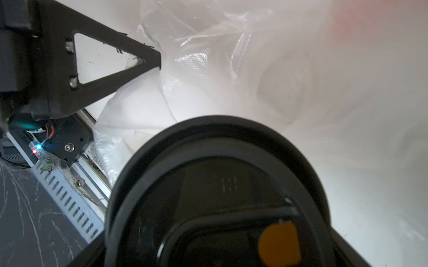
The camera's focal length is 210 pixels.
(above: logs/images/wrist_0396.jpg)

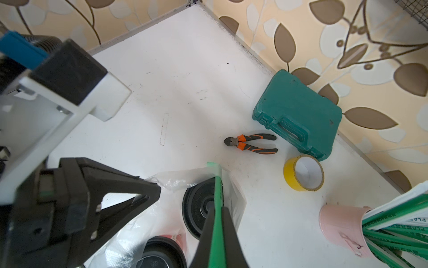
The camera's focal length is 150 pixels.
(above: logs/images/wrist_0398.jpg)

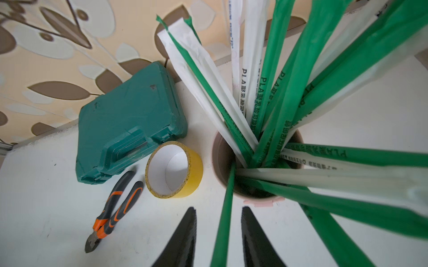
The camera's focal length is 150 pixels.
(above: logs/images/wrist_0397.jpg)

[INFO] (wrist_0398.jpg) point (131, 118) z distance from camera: 16 in
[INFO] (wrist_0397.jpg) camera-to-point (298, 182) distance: 4 in
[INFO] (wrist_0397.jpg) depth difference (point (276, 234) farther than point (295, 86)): 5 in
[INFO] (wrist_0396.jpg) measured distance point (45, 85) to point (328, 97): 12 in
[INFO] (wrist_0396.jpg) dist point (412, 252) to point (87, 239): 17 in
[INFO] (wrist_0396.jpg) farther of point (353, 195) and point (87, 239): point (87, 239)
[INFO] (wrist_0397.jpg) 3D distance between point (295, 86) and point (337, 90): 1 in
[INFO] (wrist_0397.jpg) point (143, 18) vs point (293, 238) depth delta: 3 in
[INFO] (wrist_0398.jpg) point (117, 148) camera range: 15 in
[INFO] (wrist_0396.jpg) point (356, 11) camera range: 11 in
